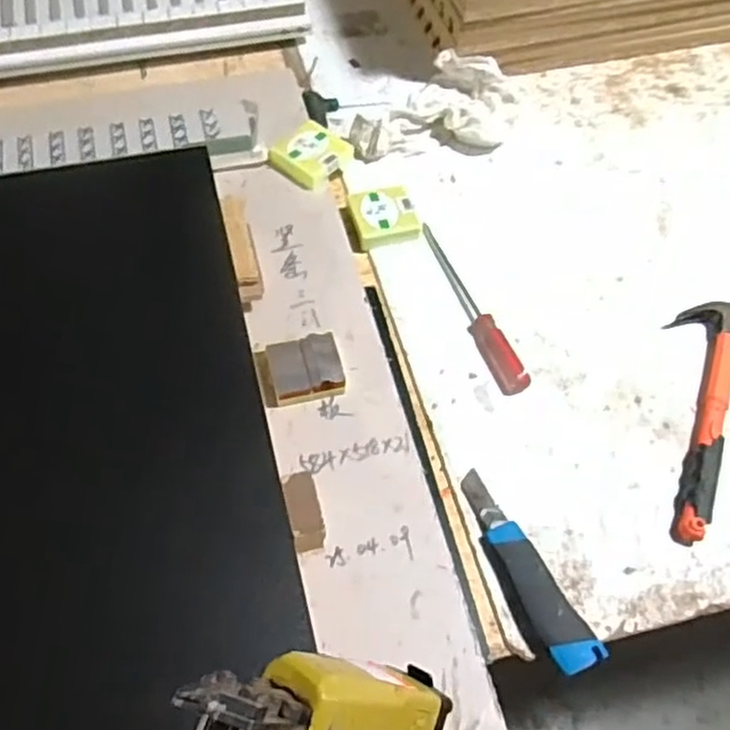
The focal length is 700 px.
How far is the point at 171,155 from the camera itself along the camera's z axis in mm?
743

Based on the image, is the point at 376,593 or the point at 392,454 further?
the point at 392,454

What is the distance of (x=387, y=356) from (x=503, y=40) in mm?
431

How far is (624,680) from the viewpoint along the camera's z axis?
1262mm

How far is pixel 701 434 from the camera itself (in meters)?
0.625

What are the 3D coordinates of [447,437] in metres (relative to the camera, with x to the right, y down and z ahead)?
(0.074, 0.066, 0.630)

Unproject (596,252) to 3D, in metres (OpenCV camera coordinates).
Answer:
(0.240, -0.114, 0.754)

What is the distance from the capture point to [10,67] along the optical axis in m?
0.865

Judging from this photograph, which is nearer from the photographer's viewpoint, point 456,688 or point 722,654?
point 456,688

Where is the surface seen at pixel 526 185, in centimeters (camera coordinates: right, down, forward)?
(17.7, -19.5, 80.5)

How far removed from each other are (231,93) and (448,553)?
1.843 feet

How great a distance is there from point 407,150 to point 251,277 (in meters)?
0.278

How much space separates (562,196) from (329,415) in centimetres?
38.2

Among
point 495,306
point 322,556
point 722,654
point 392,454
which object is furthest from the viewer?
point 722,654

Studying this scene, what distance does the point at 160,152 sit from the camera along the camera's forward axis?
2.438ft

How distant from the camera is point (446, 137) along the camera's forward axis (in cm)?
83.8

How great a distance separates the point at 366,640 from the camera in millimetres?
512

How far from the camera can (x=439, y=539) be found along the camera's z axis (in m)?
0.554

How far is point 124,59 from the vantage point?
88.4 cm

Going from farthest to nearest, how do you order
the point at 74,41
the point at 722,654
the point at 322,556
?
the point at 722,654
the point at 74,41
the point at 322,556

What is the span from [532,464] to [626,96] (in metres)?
0.515

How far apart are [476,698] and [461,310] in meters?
0.365
